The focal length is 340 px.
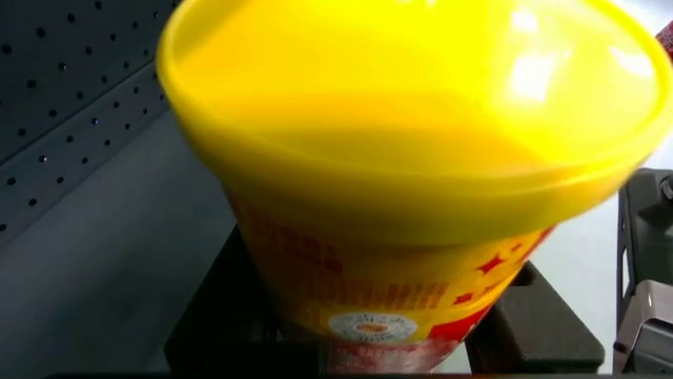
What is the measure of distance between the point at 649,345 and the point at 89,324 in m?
0.490

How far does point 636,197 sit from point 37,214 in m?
0.692

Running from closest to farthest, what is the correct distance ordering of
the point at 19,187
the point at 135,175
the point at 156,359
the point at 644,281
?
the point at 156,359 → the point at 19,187 → the point at 135,175 → the point at 644,281

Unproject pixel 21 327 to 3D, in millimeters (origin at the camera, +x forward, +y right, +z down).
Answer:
(222, -202, 85)

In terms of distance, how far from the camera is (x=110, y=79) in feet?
0.985

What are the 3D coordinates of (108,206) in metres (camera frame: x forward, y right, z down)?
(0.284, -0.188, 0.010)

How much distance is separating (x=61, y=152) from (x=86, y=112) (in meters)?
0.038

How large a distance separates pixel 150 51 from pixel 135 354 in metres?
0.271

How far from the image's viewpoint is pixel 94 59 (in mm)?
281

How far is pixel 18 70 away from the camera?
0.234 meters

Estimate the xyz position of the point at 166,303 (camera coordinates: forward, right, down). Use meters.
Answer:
(0.235, -0.116, 0.074)

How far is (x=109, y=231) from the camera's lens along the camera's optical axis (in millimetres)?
270

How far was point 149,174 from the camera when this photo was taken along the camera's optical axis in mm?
310

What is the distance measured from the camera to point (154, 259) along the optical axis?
0.256 metres

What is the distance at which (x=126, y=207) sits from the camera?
11.22 inches

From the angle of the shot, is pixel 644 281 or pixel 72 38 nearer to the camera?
pixel 72 38

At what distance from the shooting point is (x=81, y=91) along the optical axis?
10.96 inches

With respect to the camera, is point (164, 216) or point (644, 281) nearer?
point (164, 216)

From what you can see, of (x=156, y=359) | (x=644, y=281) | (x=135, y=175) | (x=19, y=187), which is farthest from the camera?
(x=644, y=281)

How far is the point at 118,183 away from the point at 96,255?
0.072 meters

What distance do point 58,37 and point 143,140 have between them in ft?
0.351

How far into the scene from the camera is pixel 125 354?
0.701 feet

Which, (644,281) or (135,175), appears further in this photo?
(644,281)
